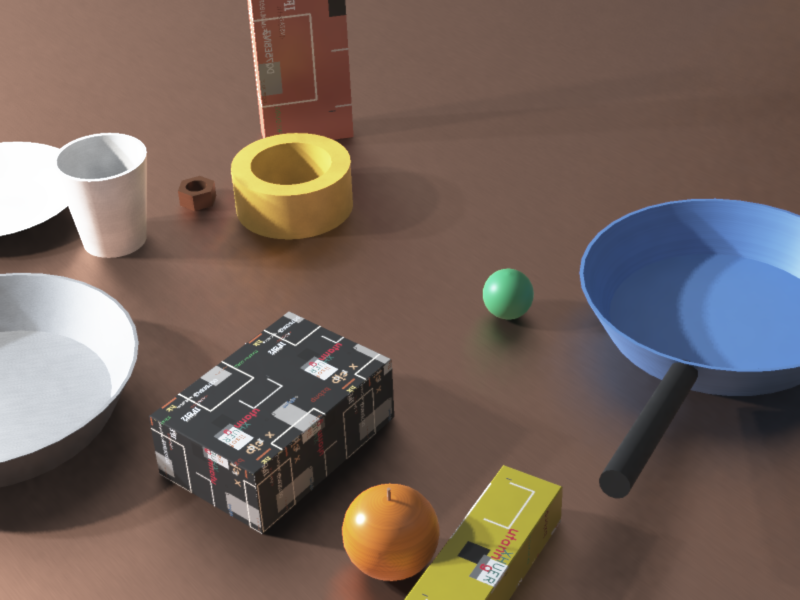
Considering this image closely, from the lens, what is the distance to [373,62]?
1.570 metres

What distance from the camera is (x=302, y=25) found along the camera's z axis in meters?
1.353

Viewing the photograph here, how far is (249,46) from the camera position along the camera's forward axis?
1612 millimetres

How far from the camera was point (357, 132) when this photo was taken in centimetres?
144.7

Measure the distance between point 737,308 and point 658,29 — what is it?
1.762 ft

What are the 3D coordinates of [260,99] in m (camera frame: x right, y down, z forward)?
(-0.140, -0.201, 1.399)

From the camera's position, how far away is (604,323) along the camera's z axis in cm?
111.1

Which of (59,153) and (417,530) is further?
(59,153)

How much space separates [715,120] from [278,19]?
461 mm

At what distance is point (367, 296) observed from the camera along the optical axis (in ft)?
3.998

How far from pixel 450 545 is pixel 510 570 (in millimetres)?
43

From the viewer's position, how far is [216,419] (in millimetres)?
1007

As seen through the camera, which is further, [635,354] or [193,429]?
[635,354]

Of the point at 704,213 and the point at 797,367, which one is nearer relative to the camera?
the point at 797,367

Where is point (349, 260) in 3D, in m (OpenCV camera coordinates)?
(-0.046, -0.036, 1.263)

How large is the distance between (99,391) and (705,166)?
630mm

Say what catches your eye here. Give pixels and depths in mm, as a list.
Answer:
- cup (109, 200): 1233 mm

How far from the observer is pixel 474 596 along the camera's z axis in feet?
2.944
